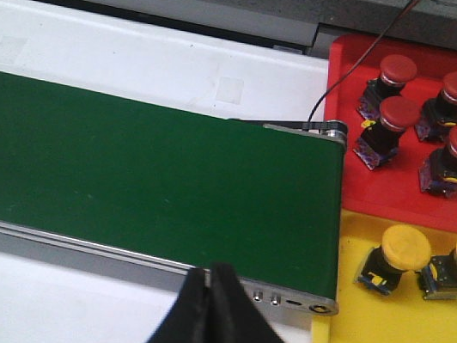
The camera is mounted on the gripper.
For a 8 centimeters opening, is the yellow button at 407,248 narrow enough?
1. Yes
2. No
1.
What depth would a depth sensor at the camera report for the yellow button at 407,248?
1. 15.9 centimeters
2. 32.8 centimeters
2.
